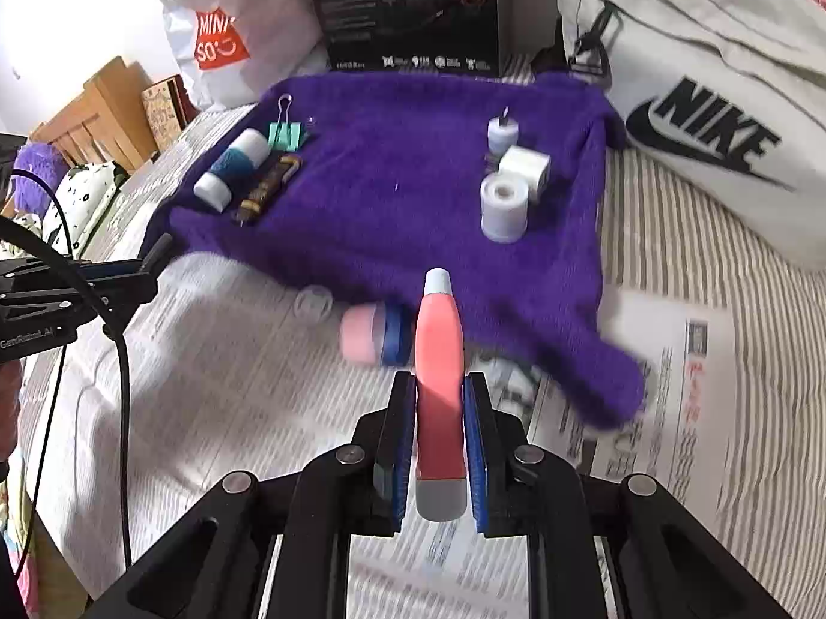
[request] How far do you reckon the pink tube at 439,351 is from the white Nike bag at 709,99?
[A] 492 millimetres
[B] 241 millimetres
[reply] [B]
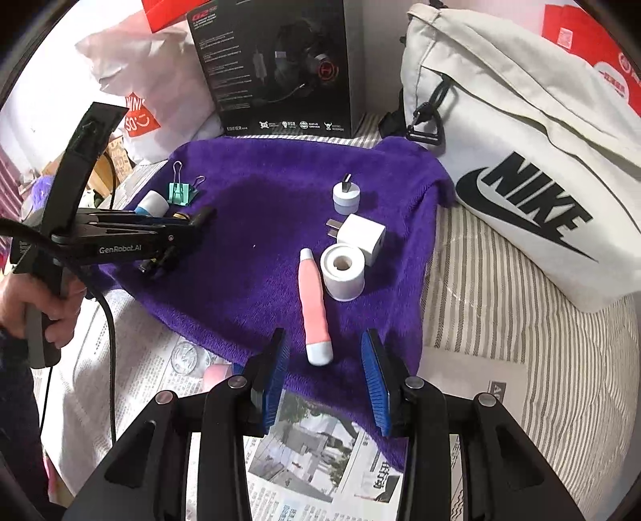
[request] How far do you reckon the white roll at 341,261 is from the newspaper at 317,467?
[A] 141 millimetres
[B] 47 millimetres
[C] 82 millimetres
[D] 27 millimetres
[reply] [A]
